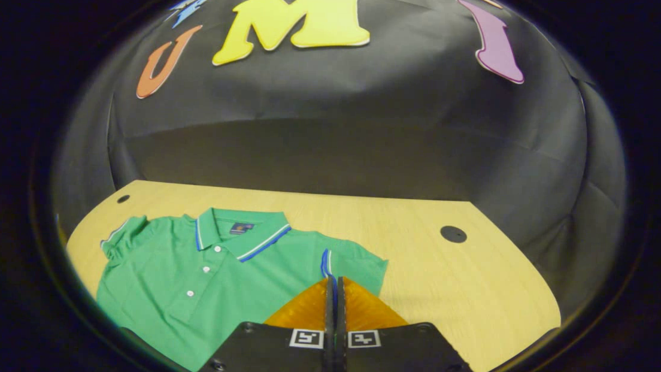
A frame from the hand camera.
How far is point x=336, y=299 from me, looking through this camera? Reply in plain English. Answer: The estimated depth of point x=336, y=299 from the camera is 10.7 cm.
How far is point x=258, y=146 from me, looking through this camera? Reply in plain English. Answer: The estimated depth of point x=258, y=146 from the camera is 36.1 cm.
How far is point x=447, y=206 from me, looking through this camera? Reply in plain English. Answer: The estimated depth of point x=447, y=206 from the camera is 38.9 cm.
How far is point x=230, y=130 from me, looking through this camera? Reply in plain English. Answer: The estimated depth of point x=230, y=130 from the camera is 34.1 cm.
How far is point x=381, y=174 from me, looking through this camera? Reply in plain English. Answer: The estimated depth of point x=381, y=174 from the camera is 38.3 cm.
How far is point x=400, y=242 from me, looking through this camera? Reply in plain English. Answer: The estimated depth of point x=400, y=242 from the camera is 27.8 cm.
